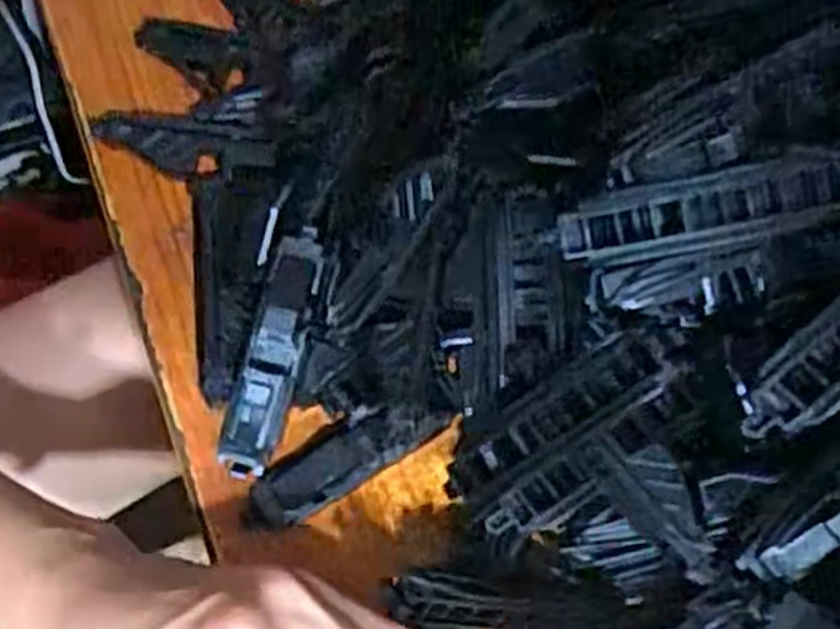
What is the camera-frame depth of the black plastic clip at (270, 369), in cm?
32.8
